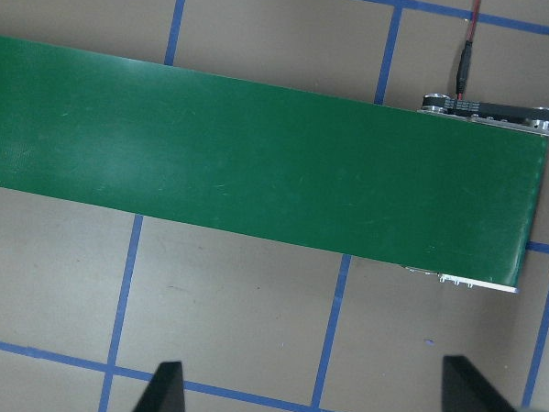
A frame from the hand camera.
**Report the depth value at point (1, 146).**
approx. 42.4 cm

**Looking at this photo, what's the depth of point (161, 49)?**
approx. 48.3 cm

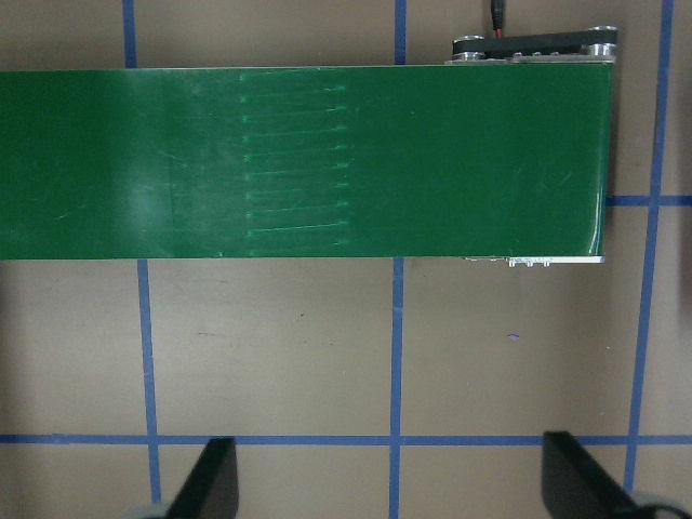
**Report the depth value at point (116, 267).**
approx. 47.7 cm

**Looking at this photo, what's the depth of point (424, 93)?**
approx. 38.7 cm

